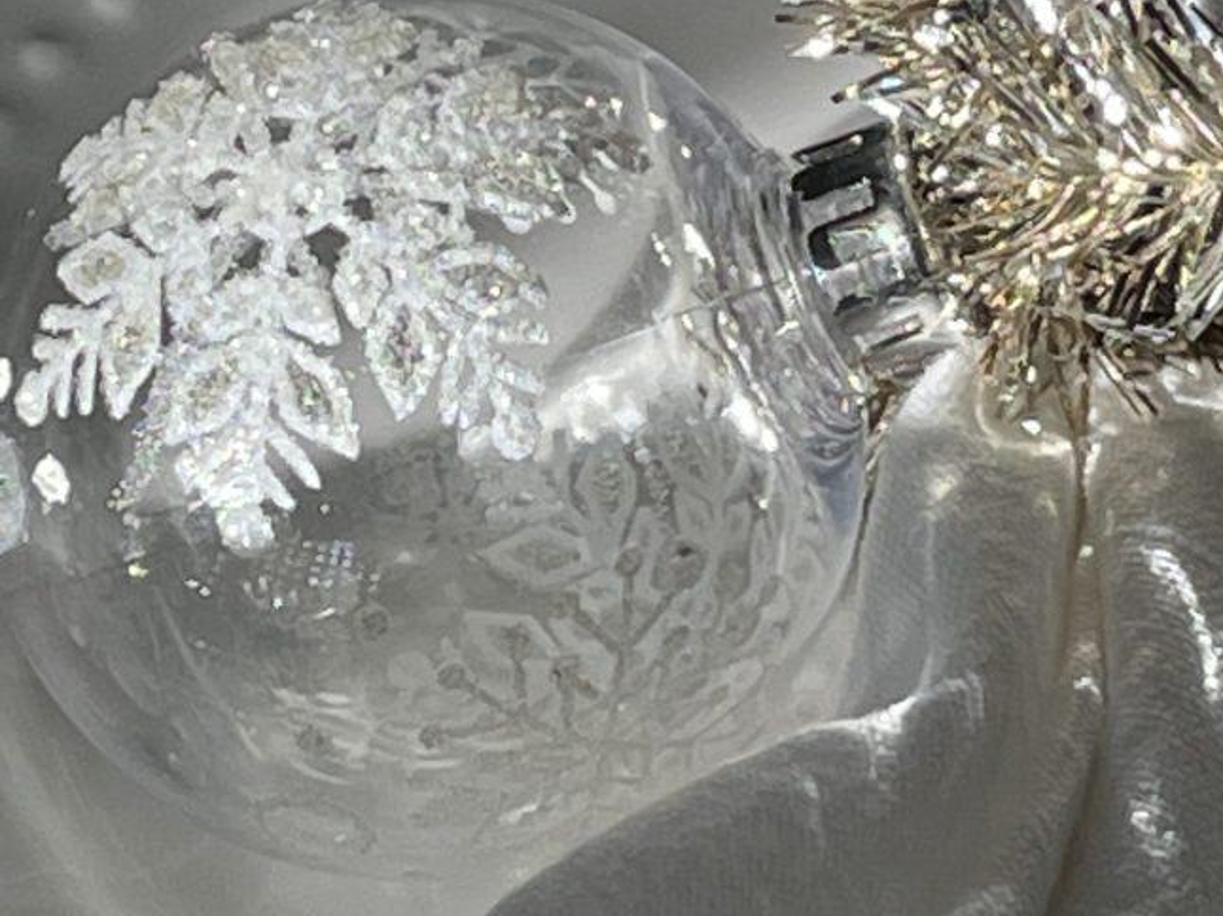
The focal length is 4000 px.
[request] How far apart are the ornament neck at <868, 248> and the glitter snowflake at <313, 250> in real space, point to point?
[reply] roughly 4 centimeters
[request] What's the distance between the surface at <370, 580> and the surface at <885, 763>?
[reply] roughly 4 centimeters
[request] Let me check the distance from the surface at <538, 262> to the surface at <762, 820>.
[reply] roughly 4 centimeters
